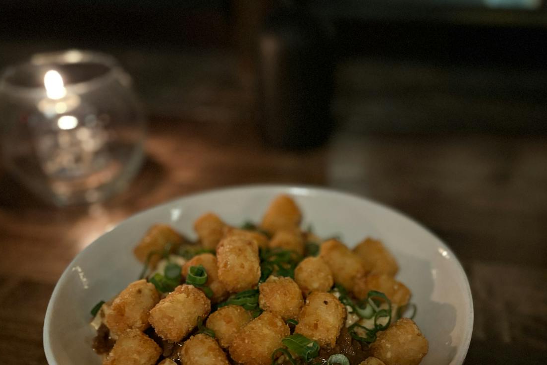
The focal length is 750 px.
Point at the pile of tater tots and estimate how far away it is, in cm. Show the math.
Position in the image: (258, 333)
Opposite edges: (97, 333), (424, 339)
Span in the image = sqrt((424 - 97)^2 + (339 - 333)^2) = 327 px
True span: about 14.6 cm
Distance from the camera = focal length * true span / span in the image = 750 * 14.6 / 327 = 33.5 cm
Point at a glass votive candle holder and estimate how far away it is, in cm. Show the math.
Position in the image: (68, 125)
Opposite edges: (13, 66), (125, 187)
Span in the image = sqrt((125 - 13)^2 + (187 - 66)^2) = 165 px
True span: about 11.6 cm
Distance from the camera = focal length * true span / span in the image = 750 * 11.6 / 165 = 52.7 cm
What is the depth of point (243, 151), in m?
0.57
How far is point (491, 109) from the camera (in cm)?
62.7
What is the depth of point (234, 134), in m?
0.60
